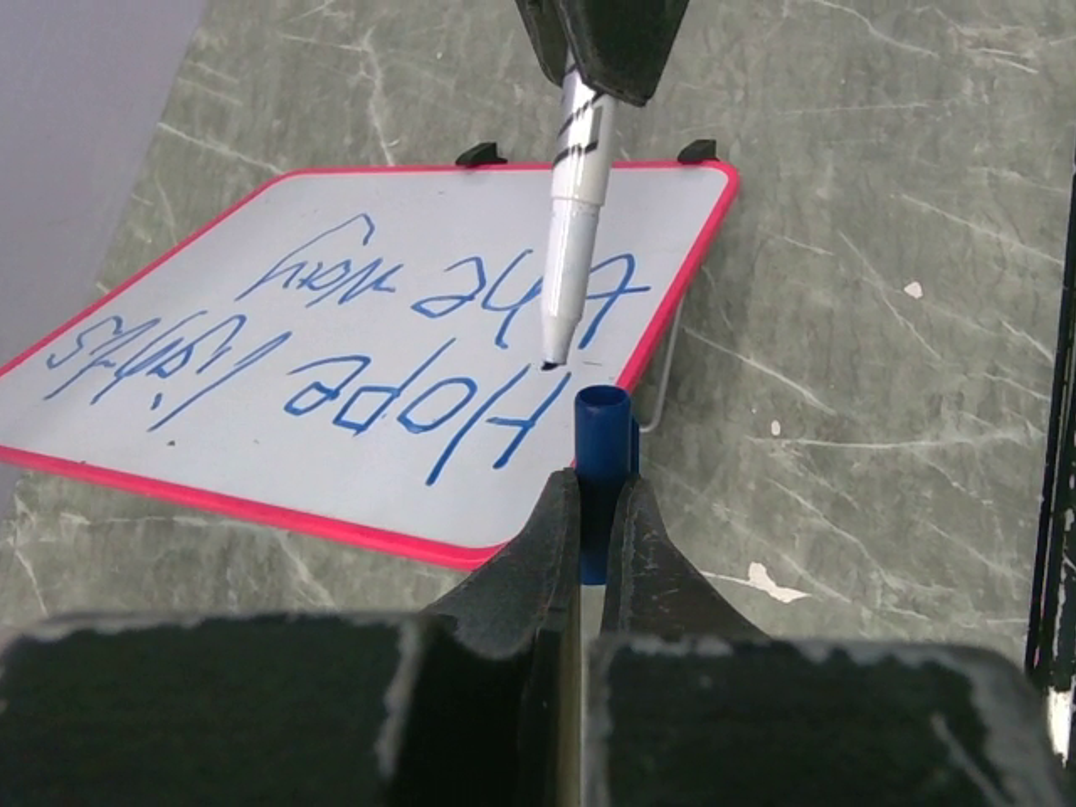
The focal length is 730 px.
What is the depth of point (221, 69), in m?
0.620
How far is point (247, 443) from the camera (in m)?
0.298
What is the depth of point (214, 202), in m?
0.578
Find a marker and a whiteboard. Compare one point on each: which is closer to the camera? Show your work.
Marker: pixel (585, 135), depth ≈ 12.3 cm
Whiteboard: pixel (298, 385), depth ≈ 32.2 cm
Comparison: 12.3 < 32.2
Answer: marker
